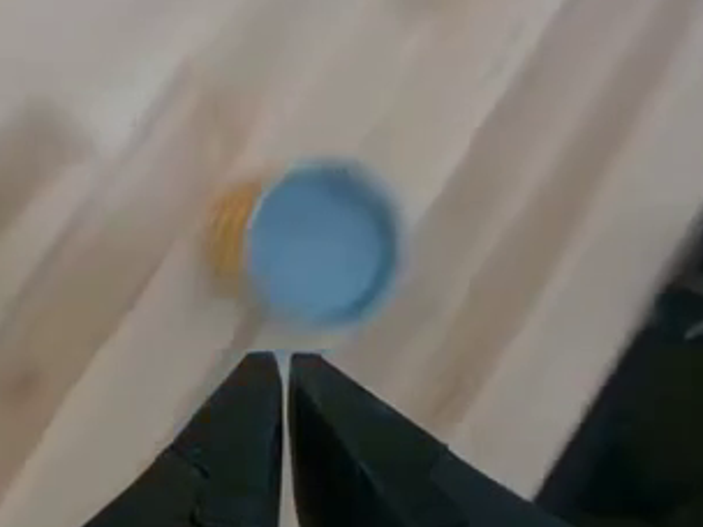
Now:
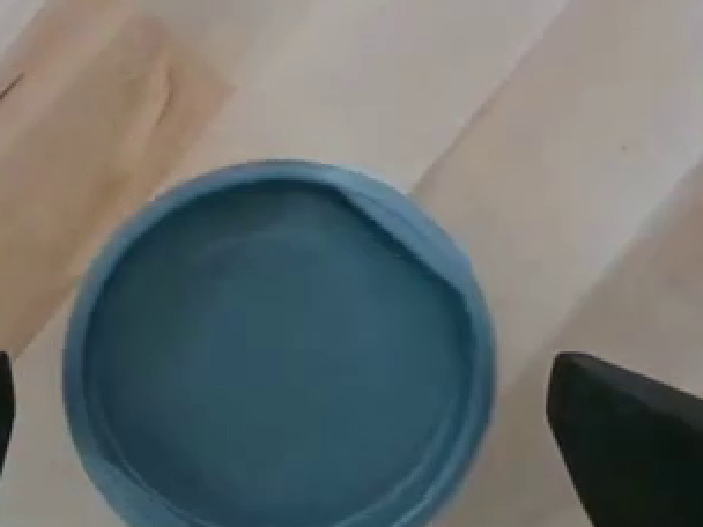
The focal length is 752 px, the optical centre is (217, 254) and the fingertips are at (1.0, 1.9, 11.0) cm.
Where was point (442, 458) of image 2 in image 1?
[381, 279]
